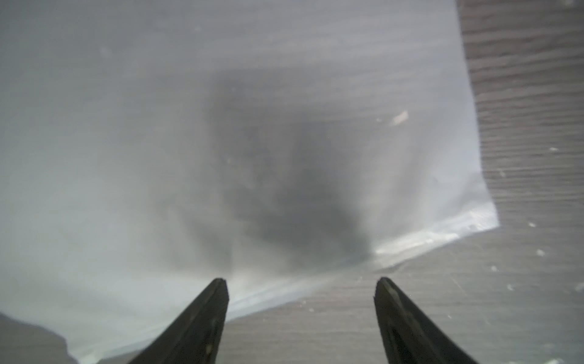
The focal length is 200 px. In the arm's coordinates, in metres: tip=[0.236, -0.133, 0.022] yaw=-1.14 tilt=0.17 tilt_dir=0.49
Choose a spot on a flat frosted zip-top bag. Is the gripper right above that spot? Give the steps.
Flat frosted zip-top bag: pixel (189, 158)
Where the gripper would land: (297, 273)
Offset right in the image ≈ -0.046 m
Offset up in the image ≈ 0.058 m
Image right, in the arm's axes = (cos(yaw), sin(yaw)) = (cos(-1.14), sin(-1.14)) = (0.418, -0.909)
Image up, in the arm's axes = (-sin(yaw), cos(yaw)) = (0.909, 0.418)
Move = offset right × image right + offset up × image up = -0.046 × (0.418, -0.909) + 0.058 × (0.909, 0.418) = (0.033, 0.066) m
Target = tip + move = (0.236, -0.133) + (0.033, 0.066) = (0.269, -0.067) m
Length of the move = √(0.033² + 0.066²) = 0.074 m
Lined up (within 0.02 m)? 0.074 ≥ 0.02, so no
